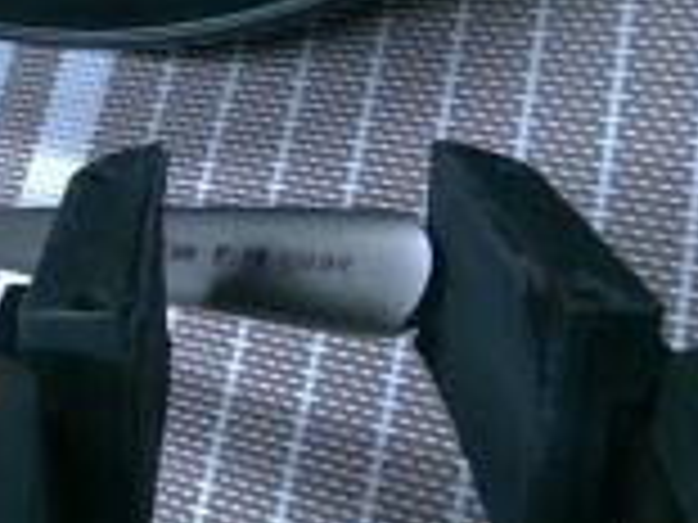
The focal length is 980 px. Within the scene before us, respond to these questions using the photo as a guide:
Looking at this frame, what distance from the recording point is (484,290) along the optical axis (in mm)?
89

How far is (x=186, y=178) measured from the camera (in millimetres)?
168

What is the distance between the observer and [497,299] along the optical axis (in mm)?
86

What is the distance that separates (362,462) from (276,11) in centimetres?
6.8

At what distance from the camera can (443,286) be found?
0.100 metres

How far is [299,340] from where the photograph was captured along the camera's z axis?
0.157 metres

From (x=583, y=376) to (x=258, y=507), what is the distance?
8.9 centimetres

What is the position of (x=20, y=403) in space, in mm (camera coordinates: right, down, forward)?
(-23, 10, 67)

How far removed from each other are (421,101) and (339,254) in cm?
6.2

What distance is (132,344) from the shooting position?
0.073 metres

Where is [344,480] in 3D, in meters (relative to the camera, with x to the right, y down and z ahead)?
(-0.001, 0.032, 0.152)

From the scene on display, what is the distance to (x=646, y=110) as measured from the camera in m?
0.153

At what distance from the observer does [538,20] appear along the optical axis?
0.159 m

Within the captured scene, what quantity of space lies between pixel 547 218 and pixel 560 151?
2.75 inches

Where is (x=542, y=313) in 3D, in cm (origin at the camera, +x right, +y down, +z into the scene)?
(1.4, 0.4, 7.8)

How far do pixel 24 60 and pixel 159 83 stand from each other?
0.099 feet

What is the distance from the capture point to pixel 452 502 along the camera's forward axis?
148 mm
